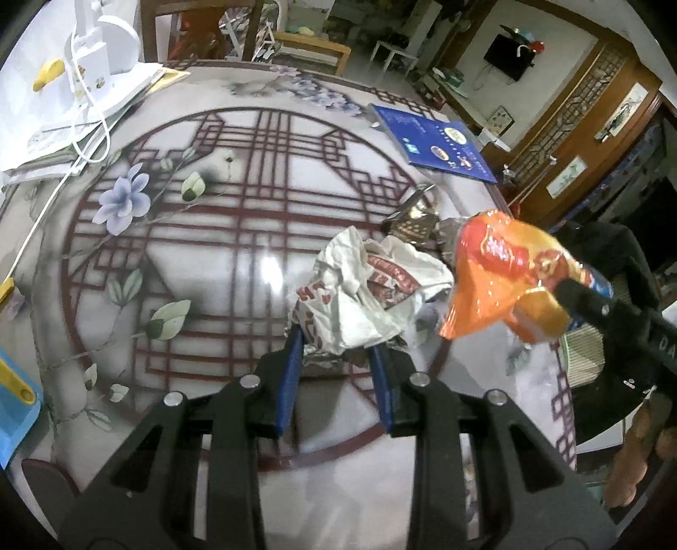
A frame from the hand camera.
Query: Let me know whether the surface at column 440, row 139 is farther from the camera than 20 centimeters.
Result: Yes.
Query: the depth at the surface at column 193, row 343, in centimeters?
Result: It's about 16.3 centimeters away.
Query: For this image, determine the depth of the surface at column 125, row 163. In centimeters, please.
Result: 21.1 centimeters, roughly.
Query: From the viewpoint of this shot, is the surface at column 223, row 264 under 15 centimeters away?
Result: No.
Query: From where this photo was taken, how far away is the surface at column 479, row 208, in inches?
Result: The surface at column 479, row 208 sits about 15.2 inches away.
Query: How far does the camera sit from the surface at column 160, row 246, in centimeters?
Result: It's roughly 18.7 centimeters from the lens.
